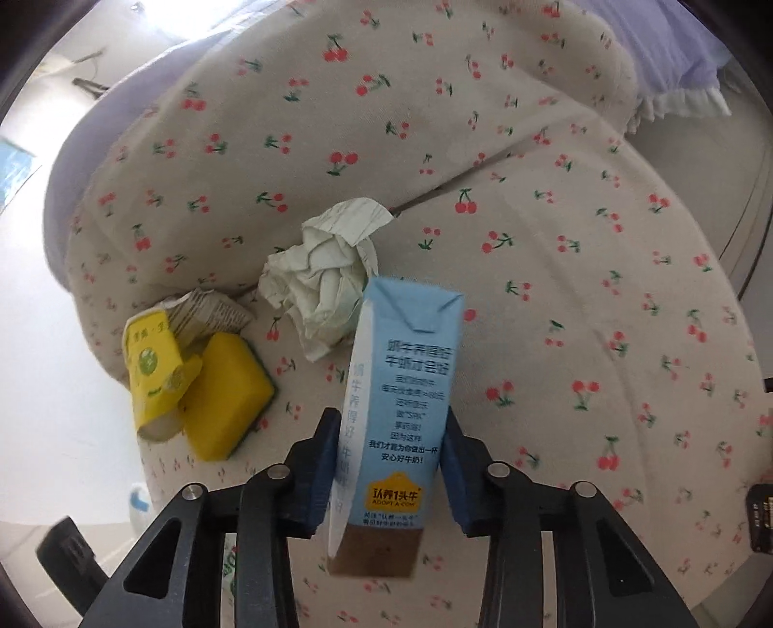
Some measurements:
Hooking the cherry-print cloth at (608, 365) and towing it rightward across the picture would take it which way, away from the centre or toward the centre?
Away from the centre
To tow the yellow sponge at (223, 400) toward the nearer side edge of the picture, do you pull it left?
Yes
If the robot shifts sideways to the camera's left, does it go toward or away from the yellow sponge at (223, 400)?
Toward
